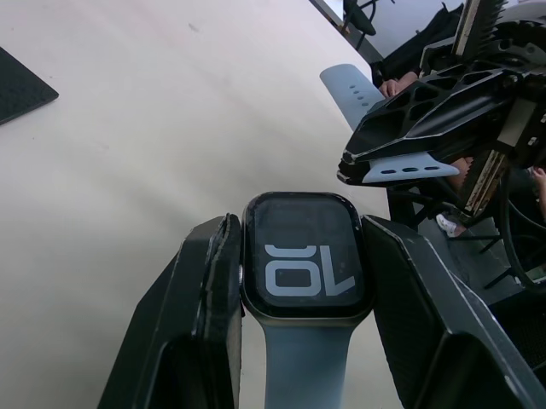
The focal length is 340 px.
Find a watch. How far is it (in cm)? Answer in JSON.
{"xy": [305, 287], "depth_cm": 8.1}
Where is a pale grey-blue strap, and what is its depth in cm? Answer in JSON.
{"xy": [305, 355], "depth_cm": 8.2}
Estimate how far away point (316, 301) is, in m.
0.079
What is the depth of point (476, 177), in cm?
15.3
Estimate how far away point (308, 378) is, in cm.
8.3
